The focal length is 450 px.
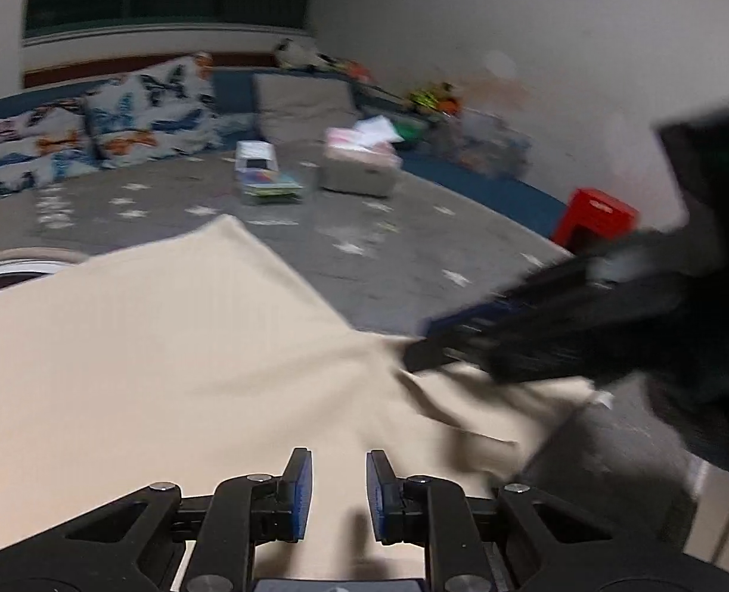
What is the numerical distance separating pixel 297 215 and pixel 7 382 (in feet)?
1.028

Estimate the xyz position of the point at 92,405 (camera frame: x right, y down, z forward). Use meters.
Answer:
(-0.136, 0.051, 0.187)

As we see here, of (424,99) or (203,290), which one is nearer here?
(203,290)

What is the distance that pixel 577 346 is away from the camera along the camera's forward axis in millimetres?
145

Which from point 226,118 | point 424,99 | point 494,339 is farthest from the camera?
point 424,99

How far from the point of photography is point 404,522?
0.309 ft

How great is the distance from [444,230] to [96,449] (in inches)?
15.50

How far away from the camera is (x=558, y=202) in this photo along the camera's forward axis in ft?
6.410

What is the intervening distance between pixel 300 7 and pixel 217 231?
330.0cm

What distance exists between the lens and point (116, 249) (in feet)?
1.087

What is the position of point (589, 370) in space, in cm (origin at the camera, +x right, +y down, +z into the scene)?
(8.3, 2.5, 14.6)

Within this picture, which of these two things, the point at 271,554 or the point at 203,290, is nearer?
the point at 271,554

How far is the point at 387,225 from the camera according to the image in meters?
0.453

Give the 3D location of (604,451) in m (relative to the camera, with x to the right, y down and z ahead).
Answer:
(0.146, 0.088, 0.225)

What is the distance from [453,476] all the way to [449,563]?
142mm

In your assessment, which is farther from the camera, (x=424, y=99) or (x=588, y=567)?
(x=424, y=99)

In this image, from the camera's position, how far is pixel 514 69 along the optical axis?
78.54 inches

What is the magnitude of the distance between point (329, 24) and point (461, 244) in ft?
10.000

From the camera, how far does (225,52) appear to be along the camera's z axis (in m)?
2.278

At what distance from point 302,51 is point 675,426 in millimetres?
2625

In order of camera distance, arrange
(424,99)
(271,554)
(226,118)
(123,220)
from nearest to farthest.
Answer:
(271,554)
(123,220)
(226,118)
(424,99)

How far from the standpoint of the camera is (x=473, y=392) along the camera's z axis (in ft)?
0.806

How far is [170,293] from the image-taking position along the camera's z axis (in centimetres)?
27.8
